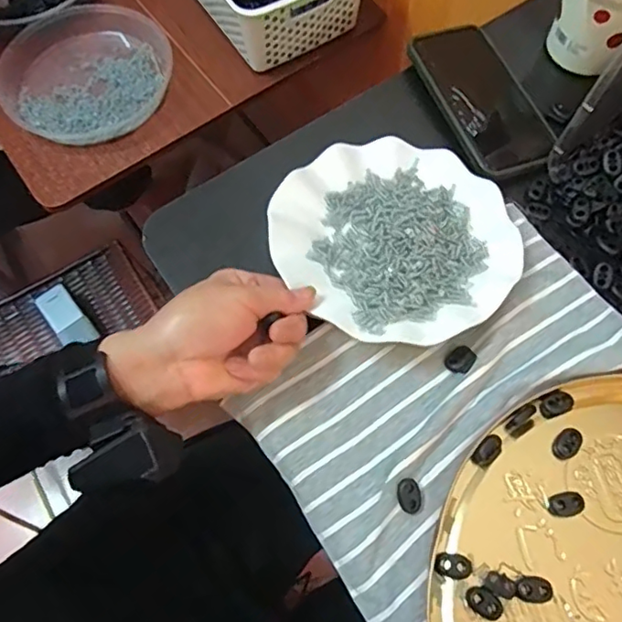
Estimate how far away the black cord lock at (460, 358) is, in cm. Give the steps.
Opposite edges: (449, 370), (471, 349)
Real span ≈ 2.2 cm
Span in pixels = √((471 - 449)² + (370 - 349)²) = 30 px
Focal length ≈ 570 px
Depth = focal length × real span / span in pixels = 570 × 2.2 / 30 = 41.8 cm
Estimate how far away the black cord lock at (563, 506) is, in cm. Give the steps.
Opposite edges: (547, 505), (584, 505)
Real span ≈ 2.4 cm
Span in pixels = 584 - 547 = 37 px
Depth = focal length × real span / span in pixels = 570 × 2.4 / 37 = 37.0 cm
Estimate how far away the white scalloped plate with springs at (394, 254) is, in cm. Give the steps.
Opposite edges: (268, 242), (523, 242)
Real span ≈ 19.6 cm
Span in pixels = 523 - 268 = 255 px
Depth = focal length × real span / span in pixels = 570 × 19.6 / 255 = 43.8 cm
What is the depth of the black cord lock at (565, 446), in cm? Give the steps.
Opposite edges: (567, 428), (567, 459)
Real span ≈ 2.1 cm
Span in pixels = 459 - 428 = 31 px
Depth = focal length × real span / span in pixels = 570 × 2.1 / 31 = 38.6 cm
